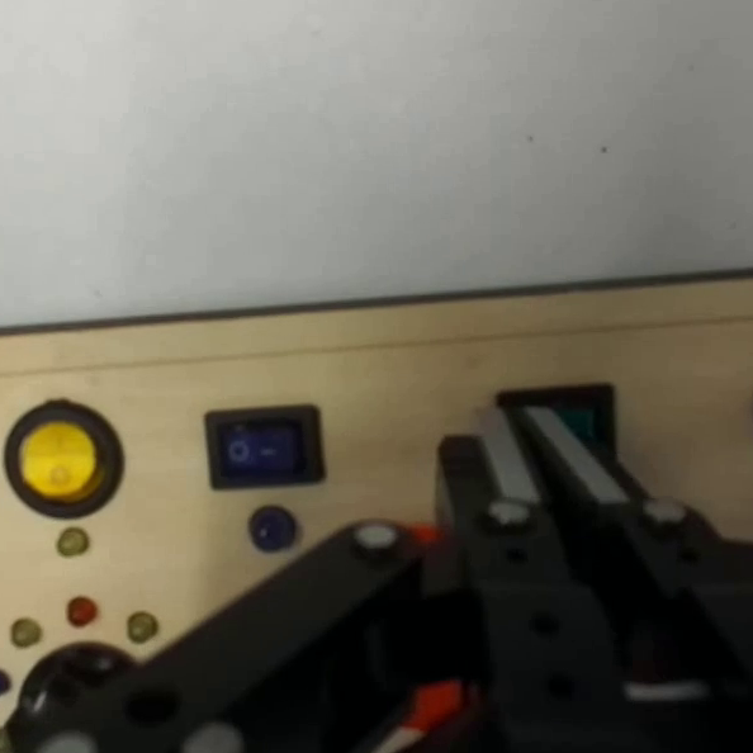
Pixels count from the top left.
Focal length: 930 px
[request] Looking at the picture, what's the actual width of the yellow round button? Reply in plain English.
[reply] The span of the yellow round button from edge to edge is 1.5 cm.
